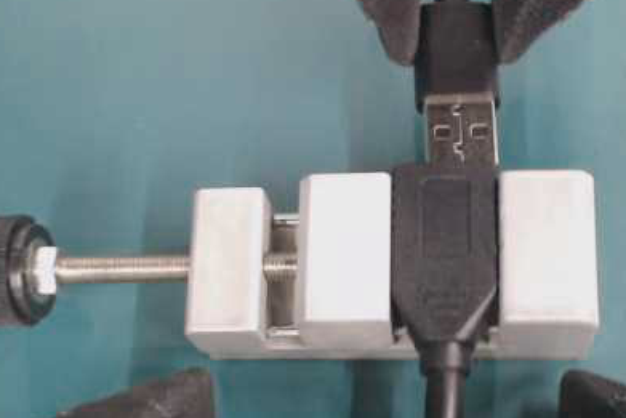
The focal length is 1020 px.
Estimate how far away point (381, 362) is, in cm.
18.3
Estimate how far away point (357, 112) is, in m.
0.199
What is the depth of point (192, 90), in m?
0.205
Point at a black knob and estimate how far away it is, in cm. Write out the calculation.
Pixel: (2, 245)
Opposite edges: (6, 217), (9, 326)
Span in pixels = √((9 − 6)² + (326 − 217)²) = 109 px
Physical span ≈ 1.9 cm
Distance = focal length × physical span ÷ span in pixels = 1020 × 1.9 ÷ 109 = 17.8 cm
